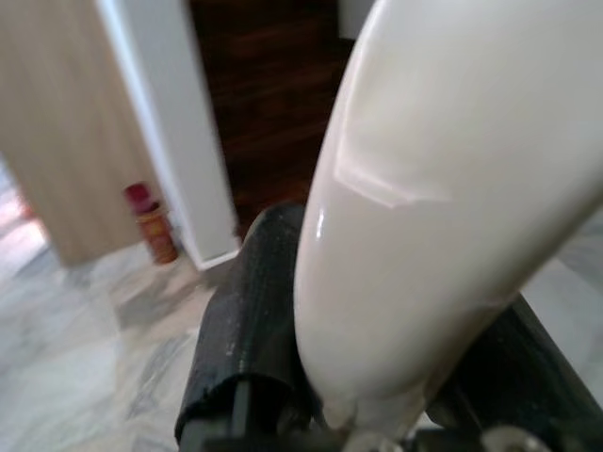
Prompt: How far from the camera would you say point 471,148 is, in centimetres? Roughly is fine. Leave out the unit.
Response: 5

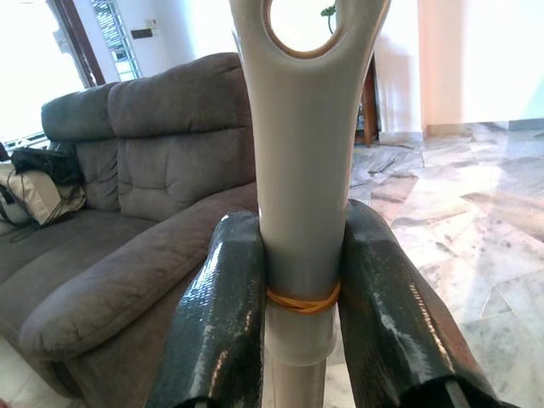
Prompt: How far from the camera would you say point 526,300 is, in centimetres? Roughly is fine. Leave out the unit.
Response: 104

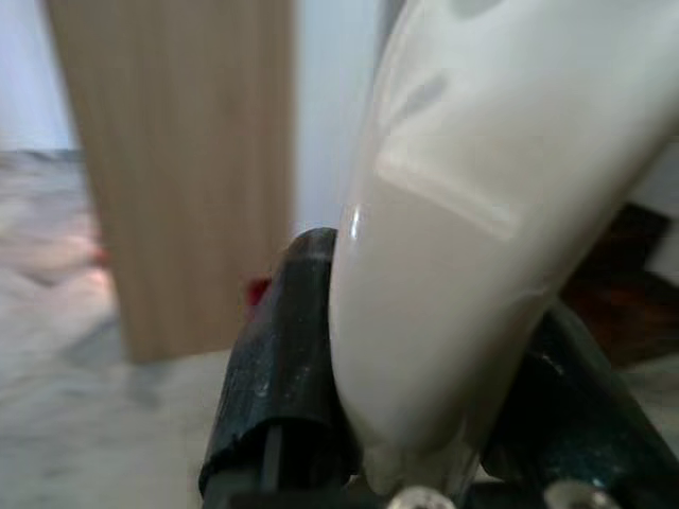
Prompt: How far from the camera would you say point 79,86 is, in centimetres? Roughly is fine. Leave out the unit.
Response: 83

